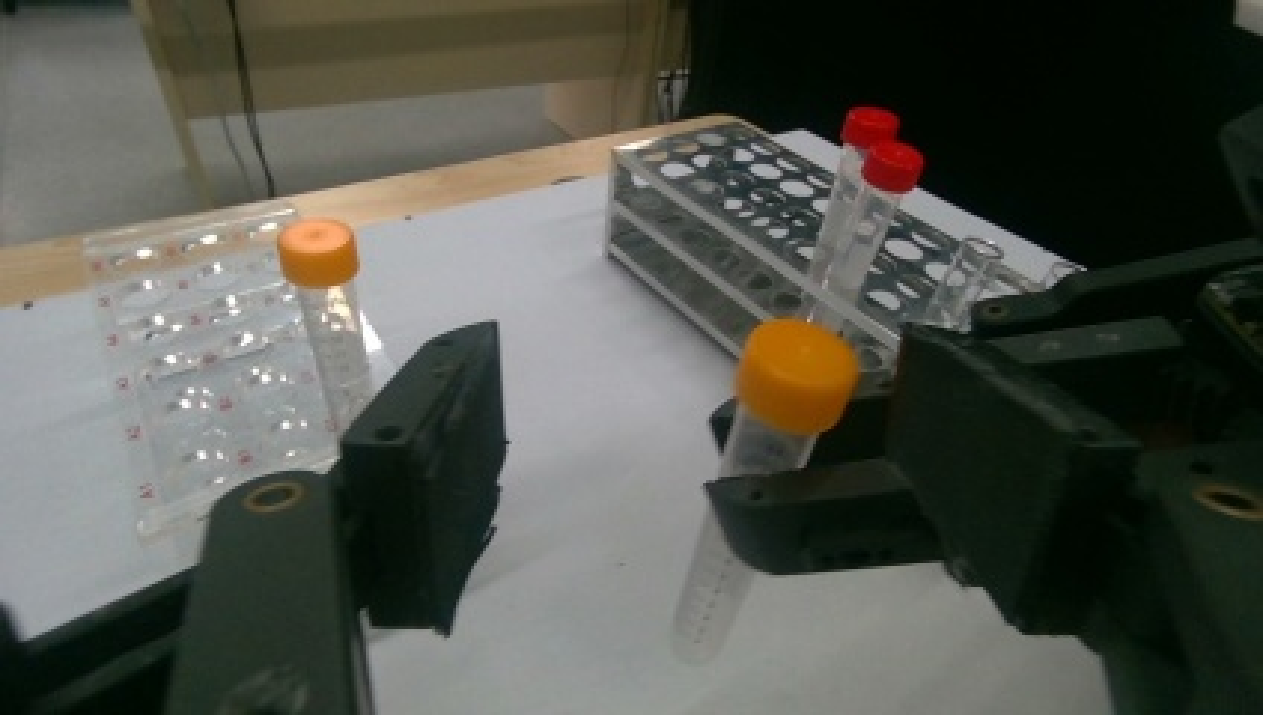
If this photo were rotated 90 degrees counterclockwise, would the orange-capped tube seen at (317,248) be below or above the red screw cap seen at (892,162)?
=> below
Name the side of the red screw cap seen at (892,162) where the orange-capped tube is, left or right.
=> left
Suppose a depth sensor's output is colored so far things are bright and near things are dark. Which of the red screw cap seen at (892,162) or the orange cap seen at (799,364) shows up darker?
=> the orange cap
